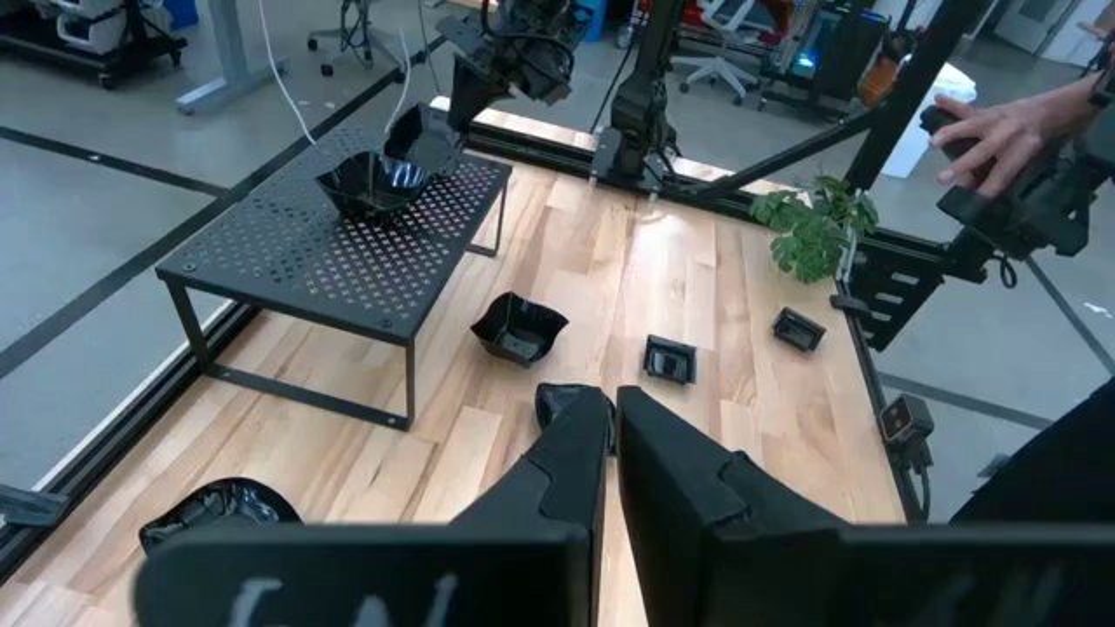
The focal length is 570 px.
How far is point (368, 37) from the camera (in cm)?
304.2
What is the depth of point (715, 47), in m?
3.940
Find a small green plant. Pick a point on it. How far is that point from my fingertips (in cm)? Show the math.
Where the fingertips would meet: pixel (614, 417), depth ≈ 11.0 cm
Small green plant: pixel (823, 227), depth ≈ 81.2 cm
Forward = object depth - fingertip depth = 81.2 - 11.0 = 70.2 cm
Right of the fingertips ≈ 36.8 cm
Down from the fingertips ≈ -15.1 cm
Straight-line distance = √(forward² + right² + down²) = √(70.2² + 36.8² + (-15.1)²) = 80.7 cm
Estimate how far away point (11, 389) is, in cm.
138.8
